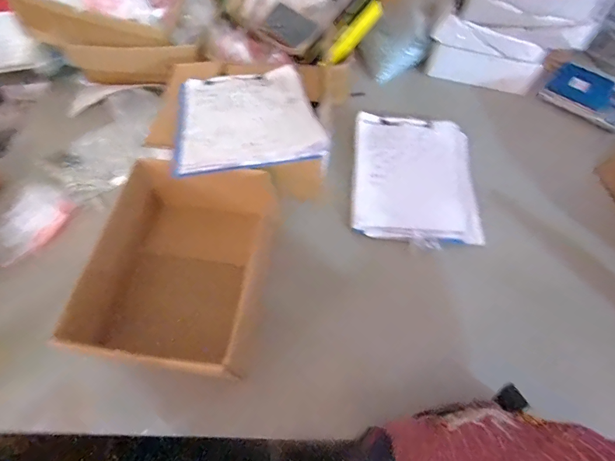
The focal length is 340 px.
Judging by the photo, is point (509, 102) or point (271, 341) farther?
point (509, 102)

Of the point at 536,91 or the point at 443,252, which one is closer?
the point at 443,252

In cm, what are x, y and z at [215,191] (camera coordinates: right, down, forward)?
(-17.0, -7.2, 63.4)

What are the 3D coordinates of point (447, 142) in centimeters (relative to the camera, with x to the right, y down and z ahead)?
(30.5, -19.1, 74.5)

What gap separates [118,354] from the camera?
1.730ft

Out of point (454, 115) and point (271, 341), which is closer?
point (271, 341)

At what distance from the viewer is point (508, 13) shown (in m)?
0.710

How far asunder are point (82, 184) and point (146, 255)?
242 millimetres

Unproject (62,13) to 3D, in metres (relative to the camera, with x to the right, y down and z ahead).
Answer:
(-0.517, -0.459, 0.724)

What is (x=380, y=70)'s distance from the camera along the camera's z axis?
3.007 ft

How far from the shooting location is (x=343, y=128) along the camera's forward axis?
73.4cm

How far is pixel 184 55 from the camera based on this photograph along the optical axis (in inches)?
30.07

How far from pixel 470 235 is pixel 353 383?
35.6cm

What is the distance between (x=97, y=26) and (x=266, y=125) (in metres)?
0.510

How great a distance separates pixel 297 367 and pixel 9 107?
37.33 inches

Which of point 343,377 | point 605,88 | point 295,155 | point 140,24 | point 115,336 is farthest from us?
point 605,88

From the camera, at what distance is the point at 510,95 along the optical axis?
86.8cm

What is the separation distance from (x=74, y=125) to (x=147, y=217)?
0.383 metres

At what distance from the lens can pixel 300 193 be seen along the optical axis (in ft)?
2.181

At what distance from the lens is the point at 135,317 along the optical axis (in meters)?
0.567

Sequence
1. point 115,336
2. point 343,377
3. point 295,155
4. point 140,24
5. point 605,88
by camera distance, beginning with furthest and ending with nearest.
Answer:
1. point 605,88
2. point 140,24
3. point 343,377
4. point 115,336
5. point 295,155

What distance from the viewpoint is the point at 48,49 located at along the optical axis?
76.1cm

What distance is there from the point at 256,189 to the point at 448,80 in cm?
62.7
